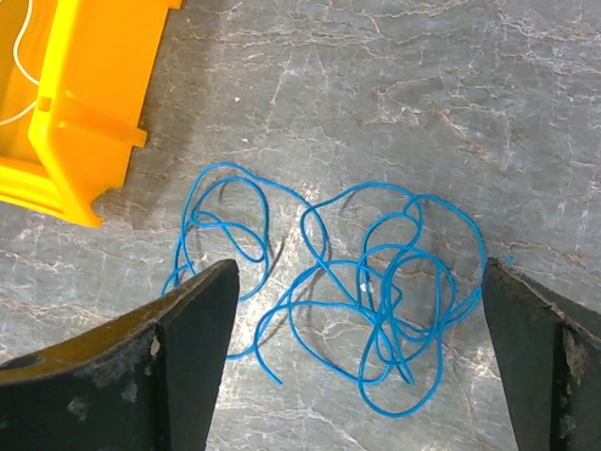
Query: sideways move needed to align with the yellow plastic bin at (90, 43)? A rough figure will do.
Result: Left: 14 centimetres.
Query: Suppose you drive the end effector forward by 7 centimetres. Would you still come up short of the yellow plastic bin? (yes/no)
Result: Yes.
